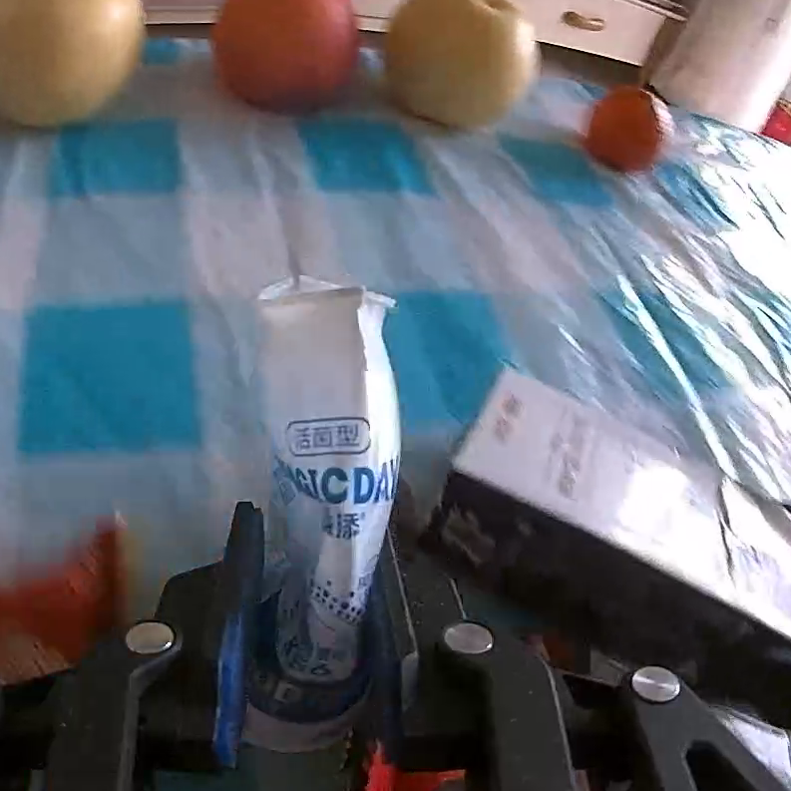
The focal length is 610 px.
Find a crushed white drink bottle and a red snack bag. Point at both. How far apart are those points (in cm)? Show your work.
Crushed white drink bottle: pixel (332, 425), depth ≈ 8.8 cm
Red snack bag: pixel (22, 628), depth ≈ 10.6 cm
Difference in the image plane ≈ 7.6 cm
Depth difference = 10.6 - 8.8 = 1.8 cm
Total distance = √(difference in the image plane² + depth difference²) = √(7.6² + 1.8²) = 7.8 cm
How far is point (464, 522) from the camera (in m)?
0.139
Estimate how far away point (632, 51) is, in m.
1.346
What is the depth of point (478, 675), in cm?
6.8
